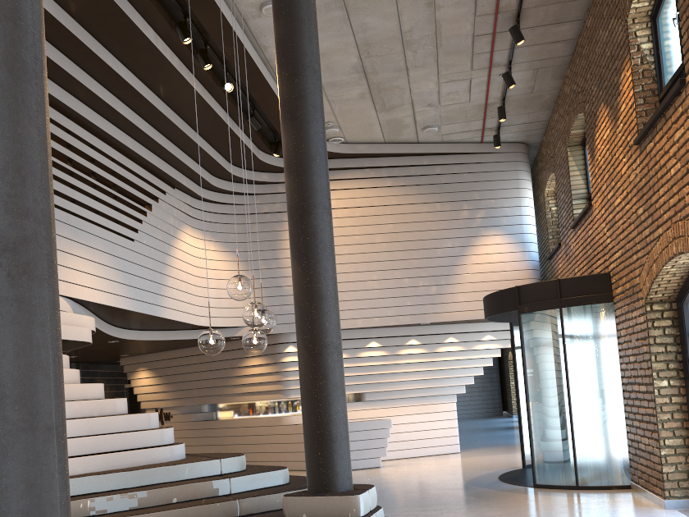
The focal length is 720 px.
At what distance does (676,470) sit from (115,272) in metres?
7.37

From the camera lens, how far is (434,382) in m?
15.2

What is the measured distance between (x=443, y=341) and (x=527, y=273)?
2173mm

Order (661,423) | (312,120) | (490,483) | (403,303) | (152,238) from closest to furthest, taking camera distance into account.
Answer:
(312,120), (661,423), (490,483), (152,238), (403,303)

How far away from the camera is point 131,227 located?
35.2ft

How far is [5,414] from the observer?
4.84 feet

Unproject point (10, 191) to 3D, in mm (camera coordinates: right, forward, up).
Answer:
(-729, 1588, 145)

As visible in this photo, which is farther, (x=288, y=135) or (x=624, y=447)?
(x=624, y=447)

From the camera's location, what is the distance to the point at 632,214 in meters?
8.28

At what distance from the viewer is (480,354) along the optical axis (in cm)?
1529

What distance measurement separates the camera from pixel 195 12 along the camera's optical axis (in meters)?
8.66

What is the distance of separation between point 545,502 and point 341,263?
22.3 ft

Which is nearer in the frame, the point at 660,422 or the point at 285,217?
the point at 660,422

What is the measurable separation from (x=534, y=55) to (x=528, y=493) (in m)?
6.24

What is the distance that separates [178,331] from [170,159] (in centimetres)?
334

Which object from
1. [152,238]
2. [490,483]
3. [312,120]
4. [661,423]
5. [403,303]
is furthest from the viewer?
[403,303]

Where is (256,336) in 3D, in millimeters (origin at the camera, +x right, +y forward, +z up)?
(-564, 4595, -500)

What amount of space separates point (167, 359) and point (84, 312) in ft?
22.5

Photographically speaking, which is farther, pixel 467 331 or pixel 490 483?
pixel 467 331

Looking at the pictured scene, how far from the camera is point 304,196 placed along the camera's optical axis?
237 inches

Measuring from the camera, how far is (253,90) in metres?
10.9

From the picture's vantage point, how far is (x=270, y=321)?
459 cm

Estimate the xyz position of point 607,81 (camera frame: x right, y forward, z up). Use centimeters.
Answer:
(313, 906, 208)
